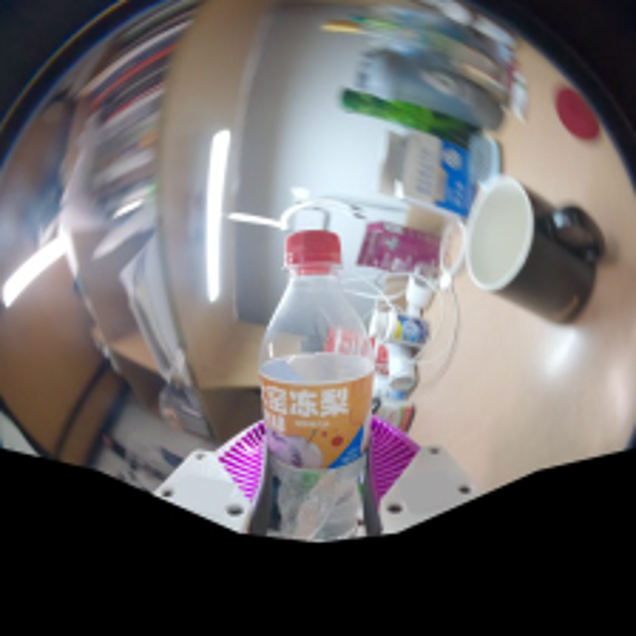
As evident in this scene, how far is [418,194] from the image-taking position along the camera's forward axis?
0.325 meters

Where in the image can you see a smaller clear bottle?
(313, 327)

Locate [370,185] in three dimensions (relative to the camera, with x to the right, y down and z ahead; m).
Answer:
(0.130, -0.333, 0.561)

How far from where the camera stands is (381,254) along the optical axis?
47.4 cm

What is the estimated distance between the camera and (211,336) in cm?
56.0

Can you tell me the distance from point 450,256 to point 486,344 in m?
0.213

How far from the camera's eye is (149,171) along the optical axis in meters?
0.271

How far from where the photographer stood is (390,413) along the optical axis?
0.416 m

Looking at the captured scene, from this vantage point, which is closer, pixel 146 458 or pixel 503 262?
pixel 503 262

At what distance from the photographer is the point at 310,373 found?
0.089m

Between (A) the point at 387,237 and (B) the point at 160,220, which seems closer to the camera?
(B) the point at 160,220

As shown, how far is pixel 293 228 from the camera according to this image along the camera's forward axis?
649 mm

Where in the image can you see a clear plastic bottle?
(319, 356)

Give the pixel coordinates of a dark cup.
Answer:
(529,251)

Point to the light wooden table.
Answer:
(526, 398)

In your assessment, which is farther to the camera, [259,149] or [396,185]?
[259,149]

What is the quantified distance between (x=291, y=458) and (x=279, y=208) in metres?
0.650

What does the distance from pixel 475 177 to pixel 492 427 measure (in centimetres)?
35.1

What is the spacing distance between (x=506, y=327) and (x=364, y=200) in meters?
0.492

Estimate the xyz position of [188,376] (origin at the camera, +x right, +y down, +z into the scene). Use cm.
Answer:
(-30.2, 13.8, 50.5)

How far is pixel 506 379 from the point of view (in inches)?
7.76
